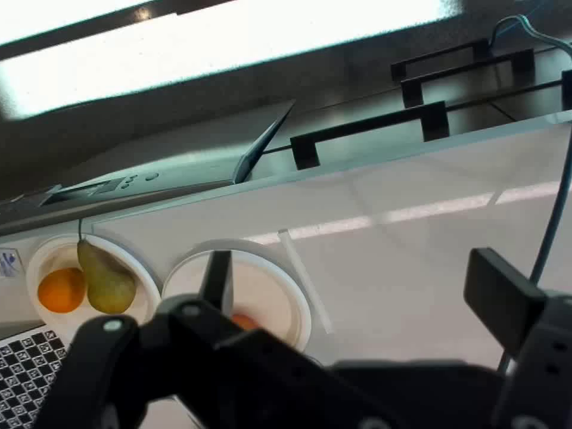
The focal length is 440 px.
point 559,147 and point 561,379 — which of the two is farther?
point 559,147

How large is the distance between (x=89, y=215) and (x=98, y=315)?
164 mm

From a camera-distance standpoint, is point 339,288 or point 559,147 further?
point 339,288

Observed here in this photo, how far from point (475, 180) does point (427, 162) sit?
5.9 cm

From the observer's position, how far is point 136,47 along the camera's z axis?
1219 mm

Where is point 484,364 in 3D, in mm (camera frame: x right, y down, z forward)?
(278, 211, 625)

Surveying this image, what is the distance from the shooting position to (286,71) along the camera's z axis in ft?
3.961

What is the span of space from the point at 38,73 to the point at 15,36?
0.369ft

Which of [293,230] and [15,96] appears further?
[15,96]

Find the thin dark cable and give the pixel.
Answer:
[571, 155]

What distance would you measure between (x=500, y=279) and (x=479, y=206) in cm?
42.8

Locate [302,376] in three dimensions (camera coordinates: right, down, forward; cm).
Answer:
(0.3, 3.1, 8.5)

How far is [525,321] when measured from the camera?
0.129m

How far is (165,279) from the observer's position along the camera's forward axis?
66.0 centimetres

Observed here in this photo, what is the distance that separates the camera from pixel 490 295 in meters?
0.147

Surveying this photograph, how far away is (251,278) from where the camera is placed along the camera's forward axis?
62.8 cm

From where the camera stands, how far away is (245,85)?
1236mm

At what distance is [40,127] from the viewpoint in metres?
1.375
